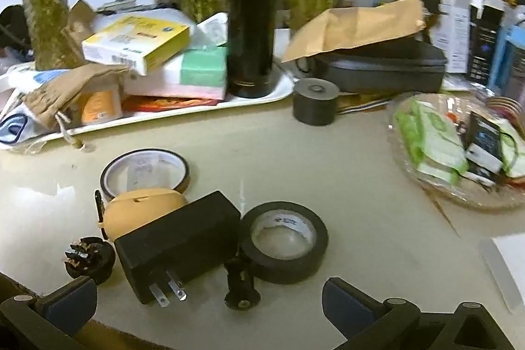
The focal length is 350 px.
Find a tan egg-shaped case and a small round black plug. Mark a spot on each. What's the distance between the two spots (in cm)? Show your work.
Tan egg-shaped case: pixel (142, 208), depth ≈ 25.6 cm
Small round black plug: pixel (88, 257), depth ≈ 25.4 cm
Gap in the image plane ≈ 5.7 cm
Depth gap = 25.6 - 25.4 = 0.2 cm
Straight-line distance = √(gap in the image plane² + depth gap²) = √(5.7² + 0.2²) = 5.7 cm
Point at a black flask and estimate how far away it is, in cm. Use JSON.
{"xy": [253, 9], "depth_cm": 38.0}
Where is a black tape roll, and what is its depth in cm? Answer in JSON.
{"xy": [283, 241], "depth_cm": 28.5}
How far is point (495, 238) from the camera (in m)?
0.237
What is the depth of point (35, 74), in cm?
47.1
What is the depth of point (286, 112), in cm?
43.9
